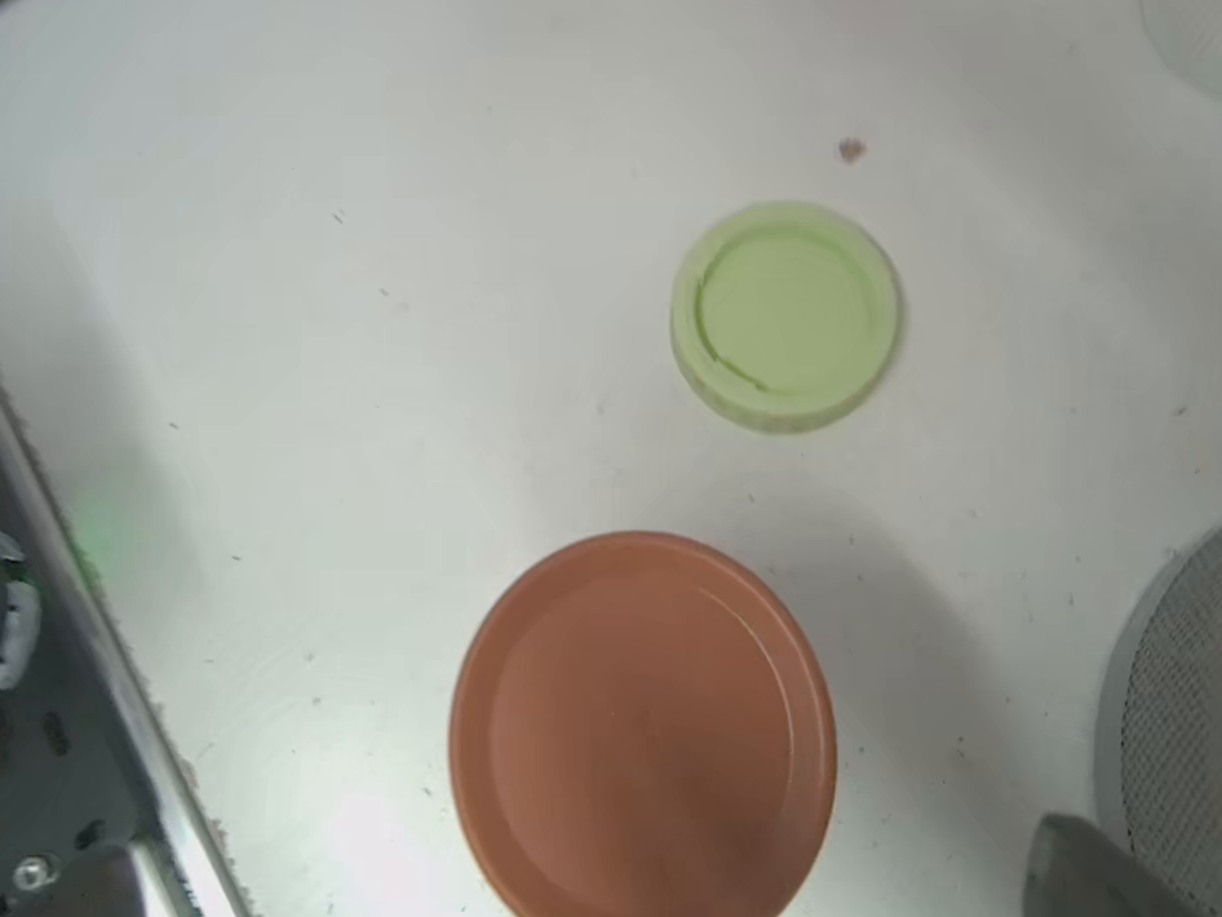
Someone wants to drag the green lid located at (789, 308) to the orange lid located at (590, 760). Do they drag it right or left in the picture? left
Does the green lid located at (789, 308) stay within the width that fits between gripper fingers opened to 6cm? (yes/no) no
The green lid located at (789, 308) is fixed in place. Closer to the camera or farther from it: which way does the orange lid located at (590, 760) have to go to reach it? farther
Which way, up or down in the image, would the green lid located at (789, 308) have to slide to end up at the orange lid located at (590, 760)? down
